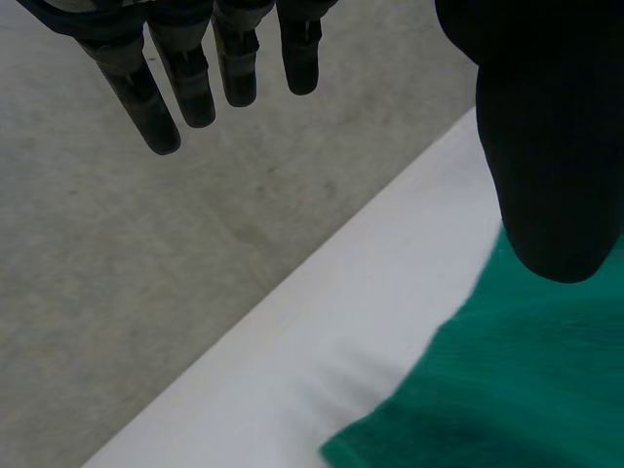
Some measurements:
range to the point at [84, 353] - 56 cm.
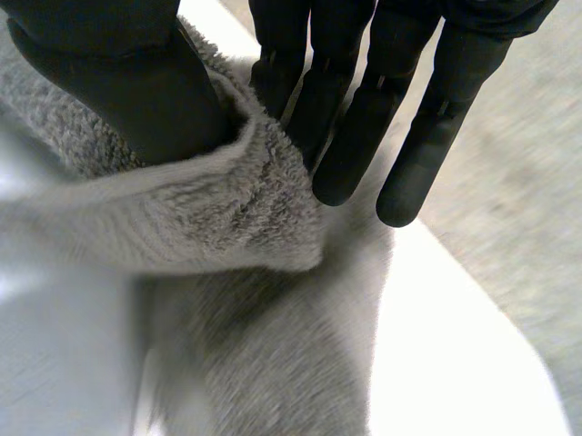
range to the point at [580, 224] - 50 cm.
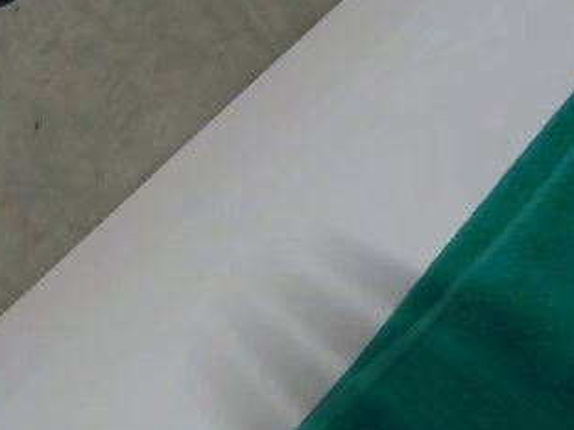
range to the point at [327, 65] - 56 cm.
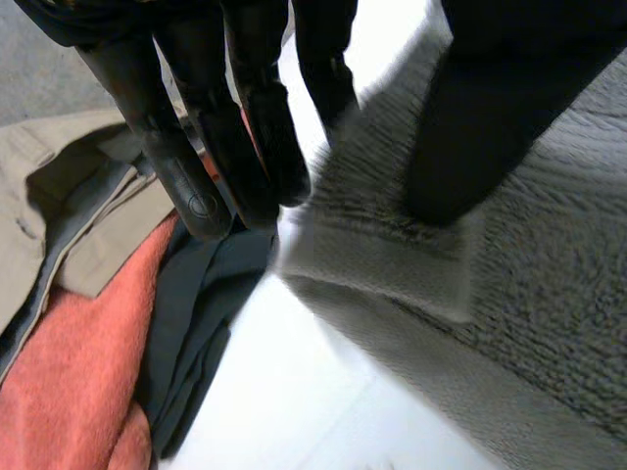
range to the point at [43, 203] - 30 cm.
